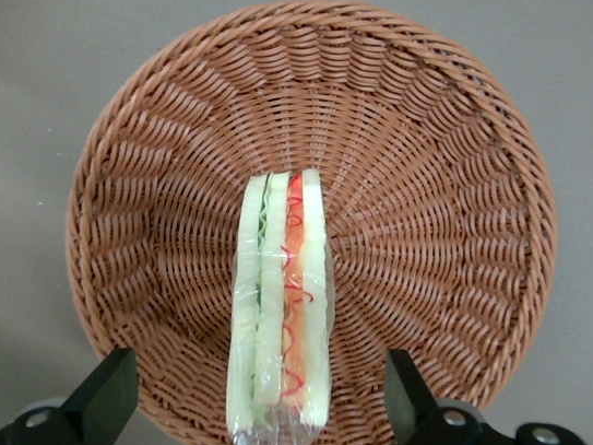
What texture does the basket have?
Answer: Woven wicker
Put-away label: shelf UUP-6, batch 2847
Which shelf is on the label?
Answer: UUP-6
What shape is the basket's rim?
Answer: Round
Which has more distance from the camera: the spot at [276, 246] or the basket @ [435, 171]?
Answer: basket @ [435, 171]
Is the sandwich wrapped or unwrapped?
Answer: Wrapped in clear plastic
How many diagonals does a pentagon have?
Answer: A pentagon has five diagonals.
